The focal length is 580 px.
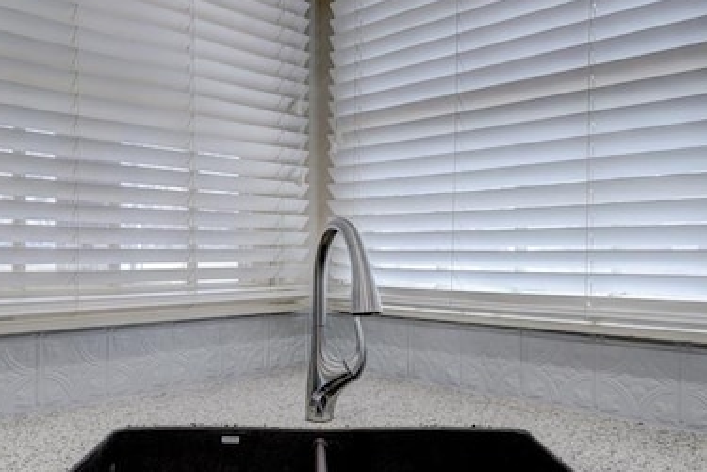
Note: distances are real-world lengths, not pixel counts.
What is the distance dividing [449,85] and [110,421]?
112 centimetres

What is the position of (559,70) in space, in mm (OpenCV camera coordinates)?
(441, -353, 1337)

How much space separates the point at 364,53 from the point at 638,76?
0.76 metres

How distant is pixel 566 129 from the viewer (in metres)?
1.32

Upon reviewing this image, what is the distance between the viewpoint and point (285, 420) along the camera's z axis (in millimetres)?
1163

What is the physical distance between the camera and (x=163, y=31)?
4.64 feet

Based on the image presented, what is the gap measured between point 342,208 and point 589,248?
729mm

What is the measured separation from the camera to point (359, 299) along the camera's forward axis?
1.12 metres

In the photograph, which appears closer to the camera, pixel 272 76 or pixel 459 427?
pixel 459 427

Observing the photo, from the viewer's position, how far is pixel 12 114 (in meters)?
1.13

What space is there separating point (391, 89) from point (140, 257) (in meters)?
0.82

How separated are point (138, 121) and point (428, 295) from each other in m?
0.84

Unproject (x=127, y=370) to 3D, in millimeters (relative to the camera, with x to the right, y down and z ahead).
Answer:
(-527, 314, 1290)

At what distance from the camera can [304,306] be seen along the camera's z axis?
5.64ft

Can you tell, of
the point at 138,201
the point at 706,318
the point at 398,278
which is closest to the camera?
the point at 706,318

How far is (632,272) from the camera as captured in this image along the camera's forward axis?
121 cm

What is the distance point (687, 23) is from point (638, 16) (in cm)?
9

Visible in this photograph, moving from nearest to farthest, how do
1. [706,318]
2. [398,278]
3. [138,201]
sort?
[706,318]
[138,201]
[398,278]

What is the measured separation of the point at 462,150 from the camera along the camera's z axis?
58.9 inches

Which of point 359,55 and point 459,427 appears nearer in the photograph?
point 459,427

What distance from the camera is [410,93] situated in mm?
1609

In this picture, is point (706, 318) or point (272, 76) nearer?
point (706, 318)

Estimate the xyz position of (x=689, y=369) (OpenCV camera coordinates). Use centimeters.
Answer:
(64, 26, 114)
